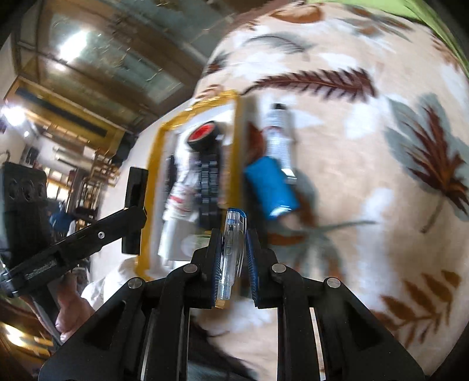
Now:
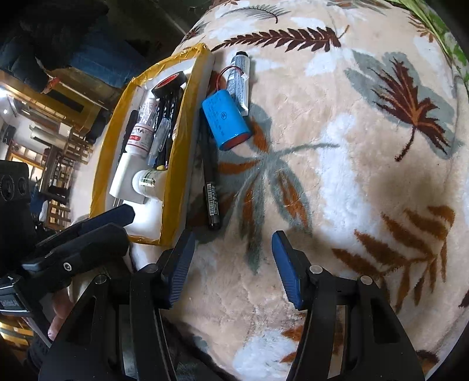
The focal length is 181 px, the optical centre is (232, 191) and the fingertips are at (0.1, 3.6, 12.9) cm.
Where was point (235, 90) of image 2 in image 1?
[278, 155]
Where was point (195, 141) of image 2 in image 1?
[243, 207]
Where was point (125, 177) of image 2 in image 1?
[174, 243]
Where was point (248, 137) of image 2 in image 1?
[296, 208]
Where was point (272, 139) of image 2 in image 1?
[318, 214]
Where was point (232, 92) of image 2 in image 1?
[276, 157]
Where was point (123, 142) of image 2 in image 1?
[163, 196]
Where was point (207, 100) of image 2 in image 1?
[253, 168]
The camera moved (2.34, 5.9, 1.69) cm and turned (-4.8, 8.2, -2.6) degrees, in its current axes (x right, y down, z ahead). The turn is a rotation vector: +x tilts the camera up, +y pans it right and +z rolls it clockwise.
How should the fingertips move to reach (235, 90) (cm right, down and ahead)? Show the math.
Same point in image 1: (278, 155)
Lens distortion: too large to triangulate
Depth: about 18.7 cm
Right of the camera: about 0.3 cm
Down from the camera: about -11.8 cm
Offset = (right, down, depth) - fingertips = (0.3, -11.8, 18.7) - (0.1, 3.6, 12.9) = (0.2, -15.4, 5.8) cm
Is that point where the fingertips would close? no
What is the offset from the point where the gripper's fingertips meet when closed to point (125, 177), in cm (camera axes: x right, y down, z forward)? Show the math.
Same point in image 1: (174, 243)
Lens distortion: too large to triangulate
Depth: about 19.2 cm
Right of the camera: about -13.0 cm
Down from the camera: about -1.7 cm
Offset = (right, down, depth) - fingertips = (-13.0, -1.7, 19.2) - (0.1, 3.6, 12.9) = (-13.1, -5.3, 6.3) cm
Is that point where the fingertips would close? no
